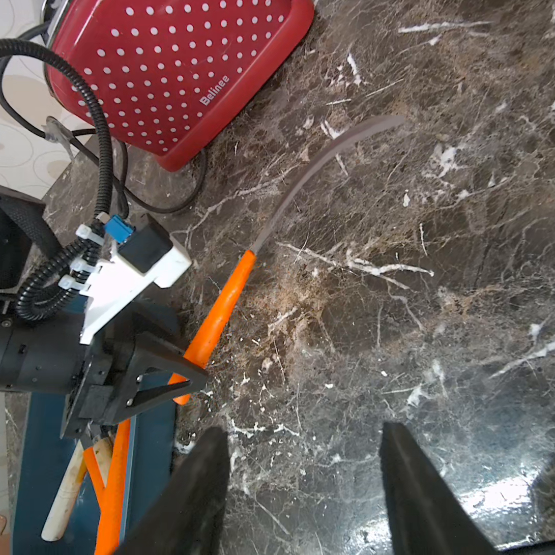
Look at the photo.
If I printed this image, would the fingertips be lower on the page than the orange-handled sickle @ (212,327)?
yes
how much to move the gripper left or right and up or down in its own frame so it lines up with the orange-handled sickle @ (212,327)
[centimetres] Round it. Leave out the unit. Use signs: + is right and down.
-9, 11
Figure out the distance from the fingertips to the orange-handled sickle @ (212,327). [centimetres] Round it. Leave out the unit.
23
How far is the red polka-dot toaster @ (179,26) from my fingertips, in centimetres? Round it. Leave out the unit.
37
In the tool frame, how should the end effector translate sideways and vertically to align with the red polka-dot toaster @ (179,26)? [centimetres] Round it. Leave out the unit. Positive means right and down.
-13, -12
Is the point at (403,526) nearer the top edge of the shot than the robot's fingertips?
no
